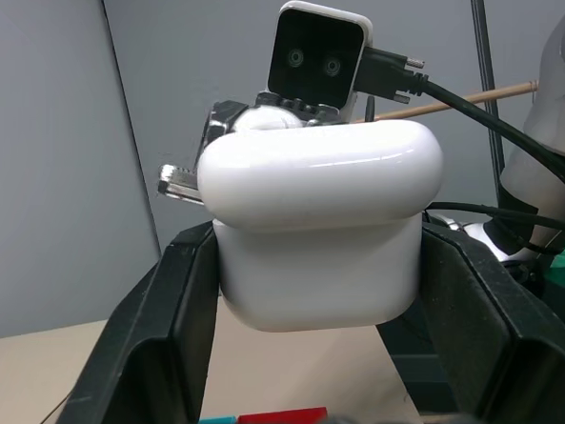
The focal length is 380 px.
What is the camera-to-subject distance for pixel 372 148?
0.074 metres

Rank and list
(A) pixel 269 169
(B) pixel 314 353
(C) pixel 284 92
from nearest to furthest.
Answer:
(A) pixel 269 169, (C) pixel 284 92, (B) pixel 314 353

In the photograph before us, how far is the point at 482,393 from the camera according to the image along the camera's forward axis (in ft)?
0.212

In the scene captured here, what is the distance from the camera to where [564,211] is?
274 millimetres

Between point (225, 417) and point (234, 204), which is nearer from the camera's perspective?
point (234, 204)

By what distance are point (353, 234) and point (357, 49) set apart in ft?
0.416

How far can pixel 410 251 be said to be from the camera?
86 mm

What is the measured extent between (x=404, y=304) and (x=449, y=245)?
0.059 feet

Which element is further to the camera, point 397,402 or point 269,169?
point 397,402

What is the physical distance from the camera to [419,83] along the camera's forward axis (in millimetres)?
182

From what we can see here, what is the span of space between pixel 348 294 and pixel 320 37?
137mm

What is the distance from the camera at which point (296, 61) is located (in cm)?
18.7

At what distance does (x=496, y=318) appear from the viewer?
0.200 ft

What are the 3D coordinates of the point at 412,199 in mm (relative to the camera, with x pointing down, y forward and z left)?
(-2, 74, -25)

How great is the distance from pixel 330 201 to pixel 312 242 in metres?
0.014

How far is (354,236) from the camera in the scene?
8.4cm

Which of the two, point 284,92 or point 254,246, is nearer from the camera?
point 254,246

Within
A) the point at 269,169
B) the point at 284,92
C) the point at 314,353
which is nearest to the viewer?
the point at 269,169

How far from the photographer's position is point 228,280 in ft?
0.296

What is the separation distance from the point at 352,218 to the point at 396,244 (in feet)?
0.049

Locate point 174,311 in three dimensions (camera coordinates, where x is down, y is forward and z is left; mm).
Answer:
(16, 62, 18)

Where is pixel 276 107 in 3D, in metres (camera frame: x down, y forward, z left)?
(-0.049, 0.176, 0.003)

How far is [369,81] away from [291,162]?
13.0cm
